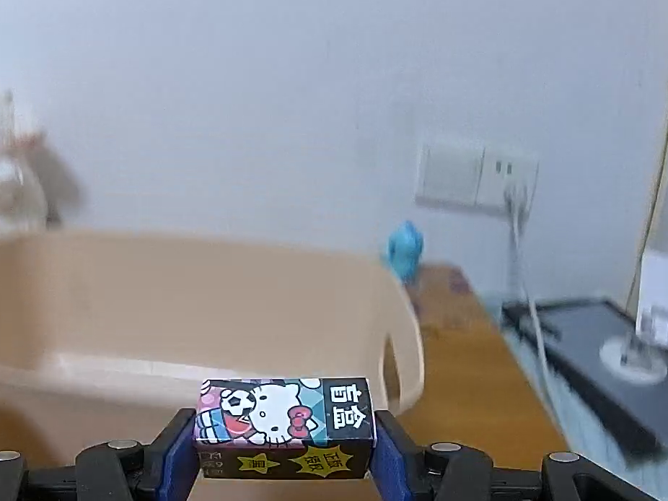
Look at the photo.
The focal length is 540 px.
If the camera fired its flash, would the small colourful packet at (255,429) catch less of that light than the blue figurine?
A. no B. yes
A
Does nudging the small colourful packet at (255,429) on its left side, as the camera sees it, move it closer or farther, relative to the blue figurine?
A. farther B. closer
B
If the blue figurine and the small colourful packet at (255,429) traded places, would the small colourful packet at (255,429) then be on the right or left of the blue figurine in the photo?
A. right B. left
A
